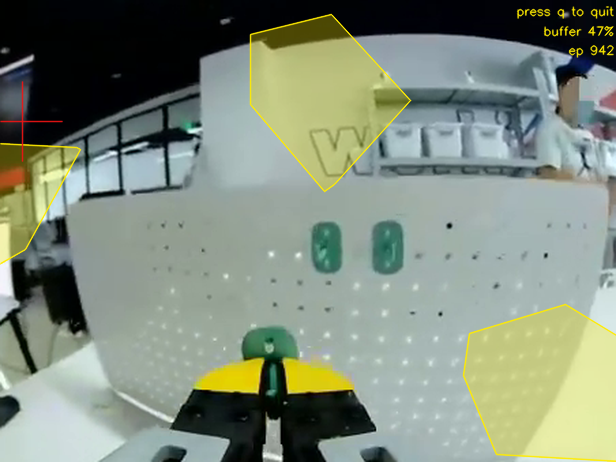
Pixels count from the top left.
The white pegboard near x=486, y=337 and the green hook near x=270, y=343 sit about twenty-two centimetres from each other.
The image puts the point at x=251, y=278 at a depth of twenty-seven centimetres.
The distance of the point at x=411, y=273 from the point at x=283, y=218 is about twelve centimetres.
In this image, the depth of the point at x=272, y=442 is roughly thirty-one centimetres.
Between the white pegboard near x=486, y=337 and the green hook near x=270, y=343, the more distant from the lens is the white pegboard.
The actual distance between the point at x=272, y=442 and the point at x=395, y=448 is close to thirty-five centimetres.
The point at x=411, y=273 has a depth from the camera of twenty-three centimetres.
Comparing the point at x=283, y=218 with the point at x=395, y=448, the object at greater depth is the point at x=283, y=218.
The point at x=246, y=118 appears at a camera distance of two hundred fifty-six centimetres.
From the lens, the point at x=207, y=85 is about two hundred fifty-eight centimetres away.
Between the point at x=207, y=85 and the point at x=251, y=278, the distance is two hundred ninety-four centimetres.
